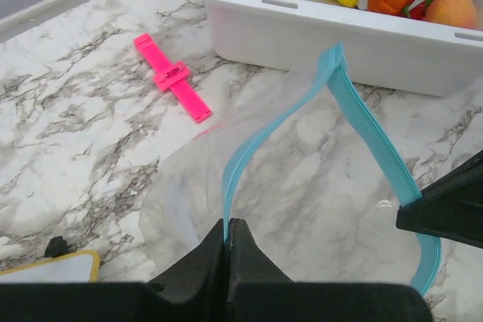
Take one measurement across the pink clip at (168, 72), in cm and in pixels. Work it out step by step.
Real span ≈ 15.7 cm
Edge pixels: (135, 39), (210, 114)
Span in pixels = √((210 − 135)² + (114 − 39)²) = 106 px
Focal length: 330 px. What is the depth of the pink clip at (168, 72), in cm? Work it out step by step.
Distance = focal length × real span / span in pixels = 330 × 15.7 / 106 = 48.9 cm
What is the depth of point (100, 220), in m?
0.404
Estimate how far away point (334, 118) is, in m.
0.468
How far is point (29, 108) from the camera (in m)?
0.441
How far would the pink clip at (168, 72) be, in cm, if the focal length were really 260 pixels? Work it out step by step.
Distance = focal length × real span / span in pixels = 260 × 15.7 / 106 = 38.5 cm
